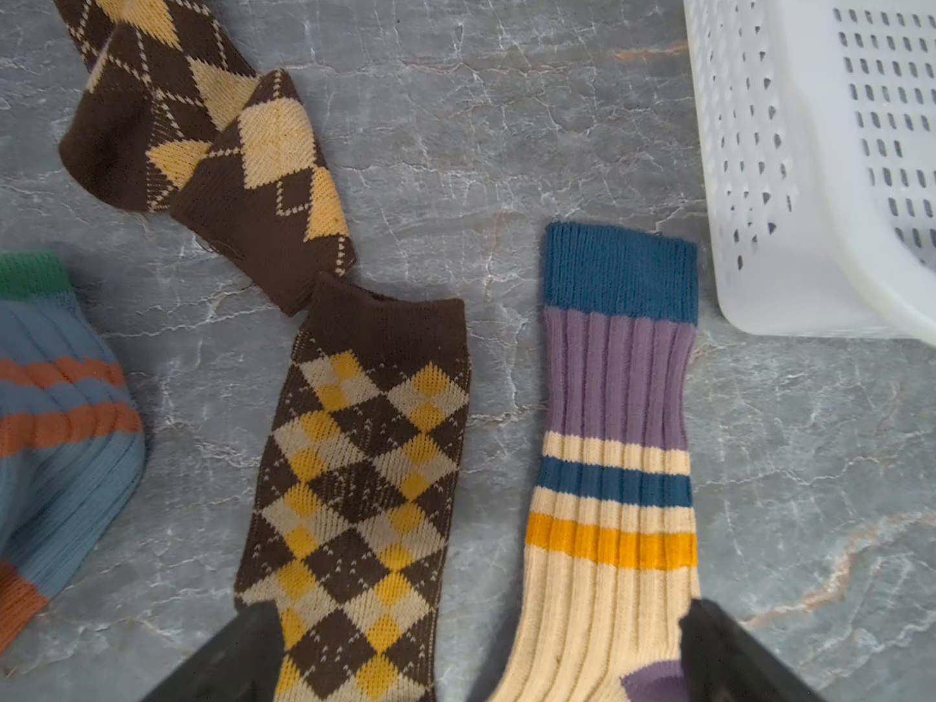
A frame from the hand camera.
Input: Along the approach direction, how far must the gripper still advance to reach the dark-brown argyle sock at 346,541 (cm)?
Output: 6.4 centimeters
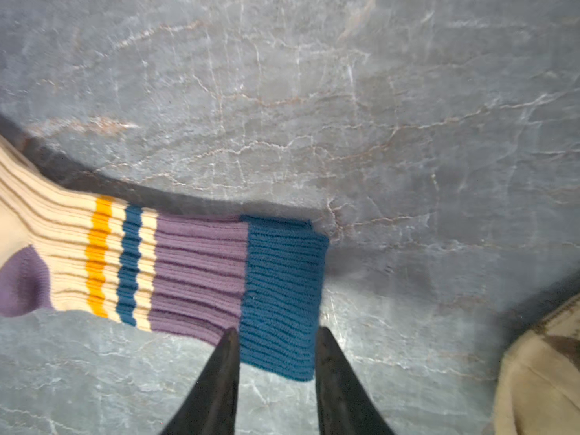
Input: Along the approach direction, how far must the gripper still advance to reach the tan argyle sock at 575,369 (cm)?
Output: 0.9 centimeters
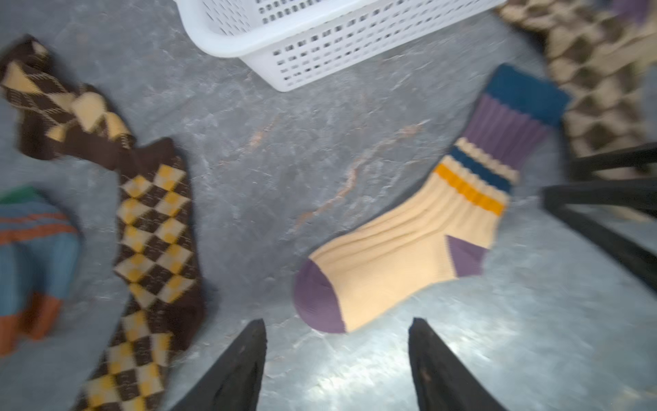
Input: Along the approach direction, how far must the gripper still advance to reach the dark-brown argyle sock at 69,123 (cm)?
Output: 20.6 centimeters
